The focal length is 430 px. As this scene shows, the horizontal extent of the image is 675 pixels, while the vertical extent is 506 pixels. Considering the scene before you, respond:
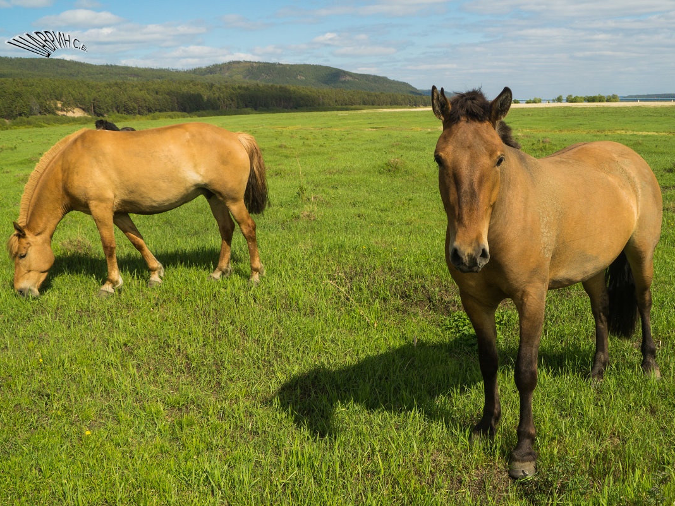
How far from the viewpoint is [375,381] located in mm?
4261

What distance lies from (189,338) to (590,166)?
4746 millimetres

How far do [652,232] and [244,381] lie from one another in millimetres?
4408

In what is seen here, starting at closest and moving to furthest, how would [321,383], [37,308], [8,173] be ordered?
[321,383], [37,308], [8,173]

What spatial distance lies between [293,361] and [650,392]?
3397 mm

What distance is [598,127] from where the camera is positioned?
4073cm

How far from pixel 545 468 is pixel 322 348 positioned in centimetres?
253

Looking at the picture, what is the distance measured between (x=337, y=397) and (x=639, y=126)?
48817 millimetres

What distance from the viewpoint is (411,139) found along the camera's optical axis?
32421 mm

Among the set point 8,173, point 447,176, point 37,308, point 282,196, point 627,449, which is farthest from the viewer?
point 8,173

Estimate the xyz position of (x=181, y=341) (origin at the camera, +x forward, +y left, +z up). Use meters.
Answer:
(5.17, 1.85, -1.05)

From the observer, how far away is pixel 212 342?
16.9 feet

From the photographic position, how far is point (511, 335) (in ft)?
17.0

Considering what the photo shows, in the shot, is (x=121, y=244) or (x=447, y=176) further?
(x=121, y=244)

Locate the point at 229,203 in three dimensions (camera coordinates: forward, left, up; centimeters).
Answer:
(735, 183, 84)

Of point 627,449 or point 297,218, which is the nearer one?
point 627,449

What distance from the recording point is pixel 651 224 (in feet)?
14.0

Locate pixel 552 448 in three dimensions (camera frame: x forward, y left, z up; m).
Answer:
(3.23, -1.62, -1.48)

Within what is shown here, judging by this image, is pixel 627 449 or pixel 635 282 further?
pixel 635 282

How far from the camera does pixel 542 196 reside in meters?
3.29

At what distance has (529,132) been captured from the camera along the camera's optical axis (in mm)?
36727

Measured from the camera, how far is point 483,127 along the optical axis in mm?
2719

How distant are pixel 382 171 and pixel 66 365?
47.2 ft
